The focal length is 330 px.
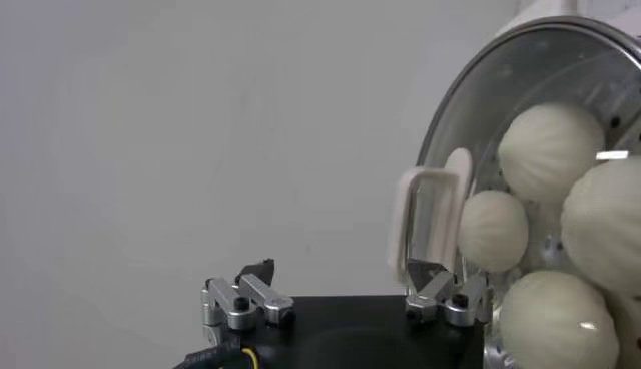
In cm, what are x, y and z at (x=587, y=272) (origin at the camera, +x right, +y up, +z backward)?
(16.2, -5.2, -20.0)

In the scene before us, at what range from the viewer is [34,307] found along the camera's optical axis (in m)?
0.498

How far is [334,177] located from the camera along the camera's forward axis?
543mm

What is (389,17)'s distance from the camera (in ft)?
1.809

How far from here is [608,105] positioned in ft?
0.781

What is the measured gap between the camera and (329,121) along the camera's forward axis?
0.542 metres

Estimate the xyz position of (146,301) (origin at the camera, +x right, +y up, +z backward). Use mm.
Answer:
(-279, -179, -514)

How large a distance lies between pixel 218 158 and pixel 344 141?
0.669 ft

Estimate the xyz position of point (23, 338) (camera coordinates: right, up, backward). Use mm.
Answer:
(-456, -229, -497)

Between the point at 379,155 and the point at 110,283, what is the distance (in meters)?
0.472

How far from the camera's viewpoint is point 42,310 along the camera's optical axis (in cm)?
49.9

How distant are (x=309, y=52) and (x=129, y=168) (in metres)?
0.341

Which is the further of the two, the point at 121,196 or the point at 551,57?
the point at 121,196

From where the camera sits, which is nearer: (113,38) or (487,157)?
(487,157)

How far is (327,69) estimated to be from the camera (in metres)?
0.541

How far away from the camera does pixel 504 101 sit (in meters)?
0.318

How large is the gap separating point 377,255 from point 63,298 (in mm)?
496

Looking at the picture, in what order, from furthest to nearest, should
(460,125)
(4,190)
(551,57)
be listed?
(4,190)
(460,125)
(551,57)

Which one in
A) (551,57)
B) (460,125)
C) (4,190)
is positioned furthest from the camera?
(4,190)

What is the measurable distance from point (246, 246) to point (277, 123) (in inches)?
7.99

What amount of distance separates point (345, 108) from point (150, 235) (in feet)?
1.215

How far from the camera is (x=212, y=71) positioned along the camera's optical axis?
0.524 m

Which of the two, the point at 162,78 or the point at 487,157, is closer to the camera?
the point at 487,157
